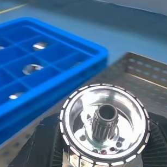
How about the roller at (103, 126), does it exceed 2 cm across?
=> yes
